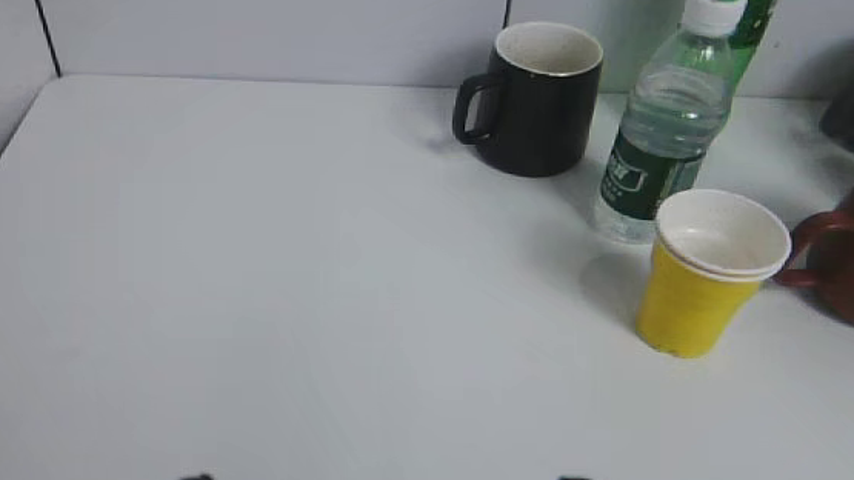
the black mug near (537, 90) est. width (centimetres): 10
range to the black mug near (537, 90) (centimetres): 54
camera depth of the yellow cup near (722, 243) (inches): 18
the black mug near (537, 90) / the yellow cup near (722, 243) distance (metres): 0.17
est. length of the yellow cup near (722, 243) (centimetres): 10
